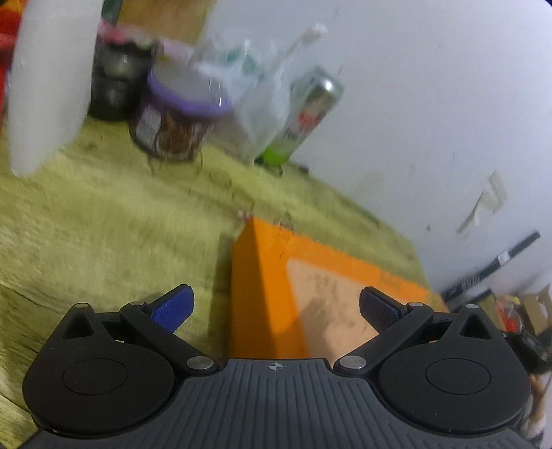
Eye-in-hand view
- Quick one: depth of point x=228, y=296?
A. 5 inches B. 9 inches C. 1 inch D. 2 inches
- B
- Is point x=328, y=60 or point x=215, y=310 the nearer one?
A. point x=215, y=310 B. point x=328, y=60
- A
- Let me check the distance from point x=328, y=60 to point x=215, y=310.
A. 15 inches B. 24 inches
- A
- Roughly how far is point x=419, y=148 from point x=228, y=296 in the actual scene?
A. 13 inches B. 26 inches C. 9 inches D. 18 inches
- D
